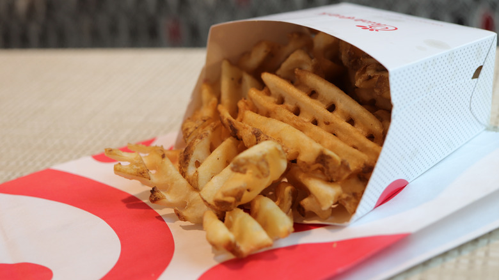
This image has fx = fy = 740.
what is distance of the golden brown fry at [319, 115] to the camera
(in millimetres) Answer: Approx. 314 millimetres
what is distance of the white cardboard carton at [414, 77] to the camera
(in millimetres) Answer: Approx. 298 millimetres
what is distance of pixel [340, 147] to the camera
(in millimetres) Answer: Approx. 295 millimetres
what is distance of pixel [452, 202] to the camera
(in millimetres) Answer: Approx. 301 millimetres
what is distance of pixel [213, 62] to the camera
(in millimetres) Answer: Approx. 387 millimetres
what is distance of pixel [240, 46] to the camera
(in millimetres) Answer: Approx. 390 millimetres
